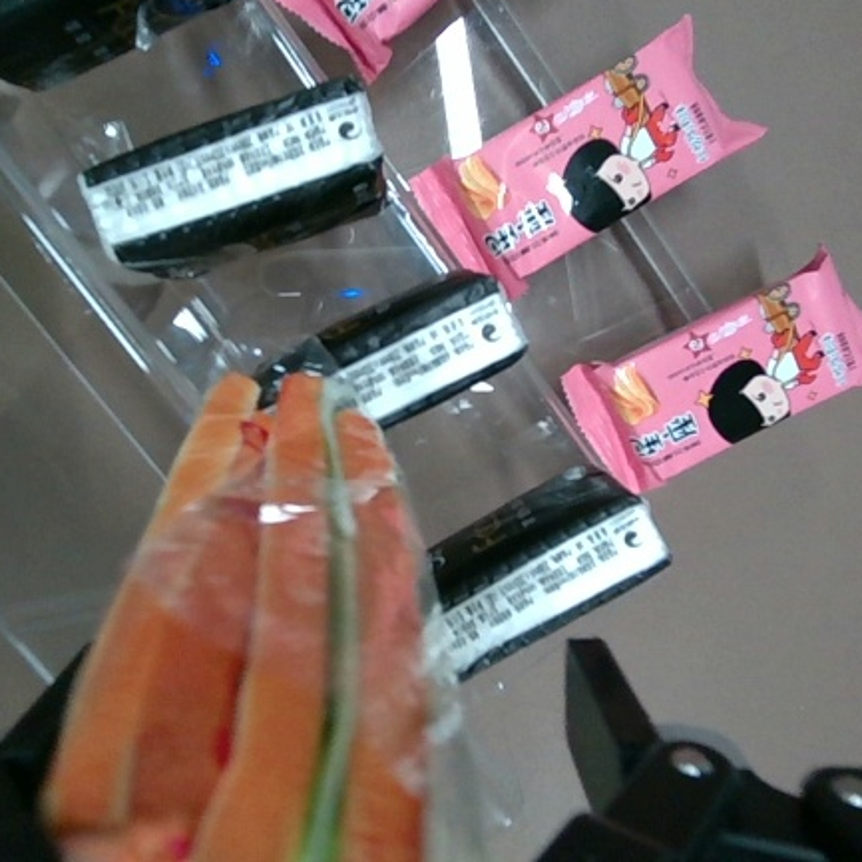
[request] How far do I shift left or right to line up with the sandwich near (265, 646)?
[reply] Estimate: 1.0 cm to the left.
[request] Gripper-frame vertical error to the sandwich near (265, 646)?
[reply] 2.1 cm up in the tool frame.
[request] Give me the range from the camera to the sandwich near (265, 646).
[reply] Roughly 11.0 cm.
